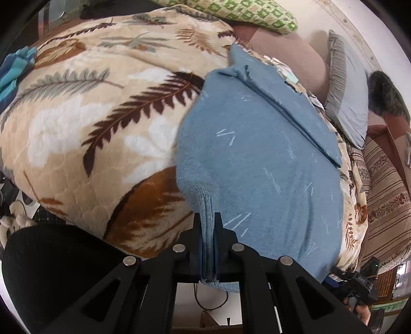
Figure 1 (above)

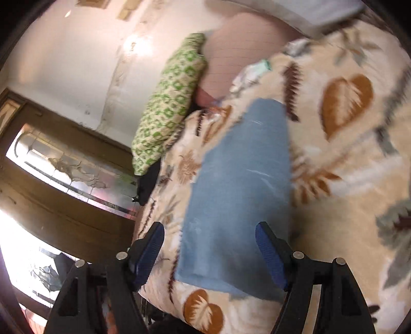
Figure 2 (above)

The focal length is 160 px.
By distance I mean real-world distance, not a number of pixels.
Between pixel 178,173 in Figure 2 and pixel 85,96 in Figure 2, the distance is 113.5 centimetres.
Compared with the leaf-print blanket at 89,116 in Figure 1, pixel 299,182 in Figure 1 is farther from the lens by 11.1 centimetres.
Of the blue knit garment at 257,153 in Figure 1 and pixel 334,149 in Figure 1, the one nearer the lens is the blue knit garment at 257,153 in Figure 1.
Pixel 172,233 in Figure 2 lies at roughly 43.4 centimetres from the camera.
